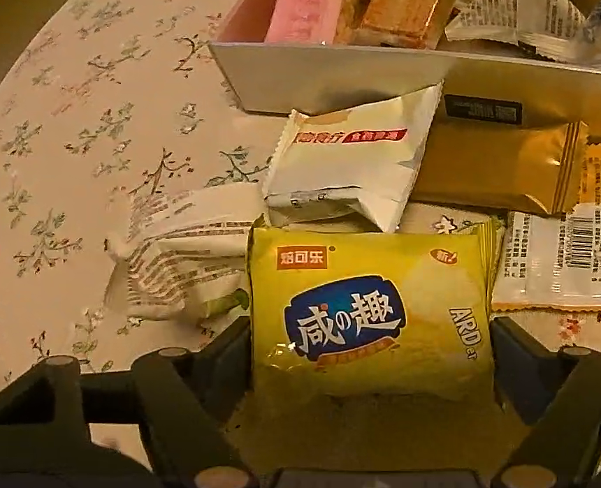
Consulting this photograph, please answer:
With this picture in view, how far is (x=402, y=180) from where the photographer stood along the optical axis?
178mm

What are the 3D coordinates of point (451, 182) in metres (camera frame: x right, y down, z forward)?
(0.056, -0.023, 0.186)

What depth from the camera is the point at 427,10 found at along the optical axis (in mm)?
221

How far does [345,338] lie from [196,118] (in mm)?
192

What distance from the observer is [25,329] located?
0.250 meters

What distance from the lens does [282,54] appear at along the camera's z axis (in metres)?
0.213

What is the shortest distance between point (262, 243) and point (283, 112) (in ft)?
0.440

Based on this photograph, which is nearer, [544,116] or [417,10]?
[544,116]

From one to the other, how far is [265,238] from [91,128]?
223 mm

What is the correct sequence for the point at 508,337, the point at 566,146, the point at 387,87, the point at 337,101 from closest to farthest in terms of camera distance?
the point at 508,337 < the point at 566,146 < the point at 387,87 < the point at 337,101

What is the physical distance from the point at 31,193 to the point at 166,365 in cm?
26.0

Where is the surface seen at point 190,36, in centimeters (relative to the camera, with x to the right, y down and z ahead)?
(-7.6, -13.5, 32.0)

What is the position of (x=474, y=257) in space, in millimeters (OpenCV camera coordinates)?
(45, 4, 130)

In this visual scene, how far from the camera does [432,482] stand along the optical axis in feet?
0.186

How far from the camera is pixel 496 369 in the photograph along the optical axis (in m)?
0.119

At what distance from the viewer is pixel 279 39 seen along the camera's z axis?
0.236 m

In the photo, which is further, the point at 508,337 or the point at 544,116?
the point at 544,116

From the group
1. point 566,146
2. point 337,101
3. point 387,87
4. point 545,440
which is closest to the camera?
point 545,440

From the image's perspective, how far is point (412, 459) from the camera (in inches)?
6.36

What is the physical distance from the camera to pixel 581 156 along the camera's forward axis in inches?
6.66

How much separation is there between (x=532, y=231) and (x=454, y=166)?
39 millimetres

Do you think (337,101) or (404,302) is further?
(337,101)

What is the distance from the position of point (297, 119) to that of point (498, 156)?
103mm
